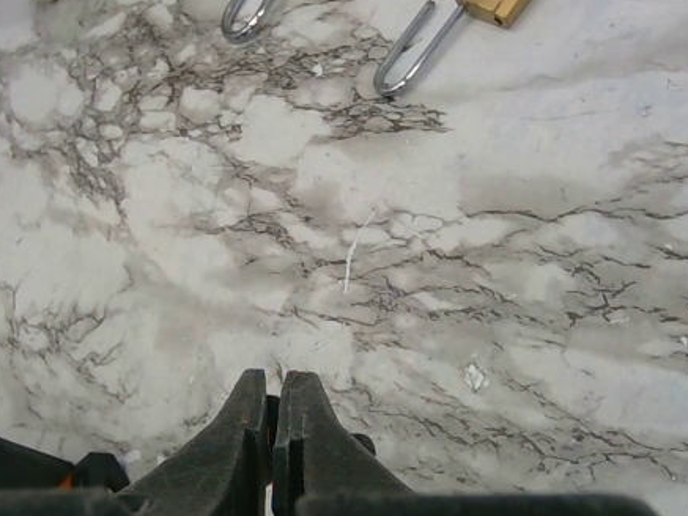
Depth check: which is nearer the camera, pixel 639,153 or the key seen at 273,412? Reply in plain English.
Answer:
Of pixel 639,153 and the key seen at 273,412, the shallower in depth is the key seen at 273,412.
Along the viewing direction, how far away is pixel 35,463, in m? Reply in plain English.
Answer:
From the lens, pixel 35,463 is about 0.29 m away.
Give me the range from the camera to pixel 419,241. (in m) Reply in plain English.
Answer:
In camera coordinates, pixel 419,241 has a depth of 0.28 m.
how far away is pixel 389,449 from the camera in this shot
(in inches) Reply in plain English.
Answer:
From where the picture was taken, pixel 389,449 is about 10 in away.
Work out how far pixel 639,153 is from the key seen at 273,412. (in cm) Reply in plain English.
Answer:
In the real scene, pixel 639,153 and the key seen at 273,412 are separated by 20 cm, point to point.
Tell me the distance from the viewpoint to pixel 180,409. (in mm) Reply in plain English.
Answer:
The range from the camera to pixel 180,409 is 301 mm.
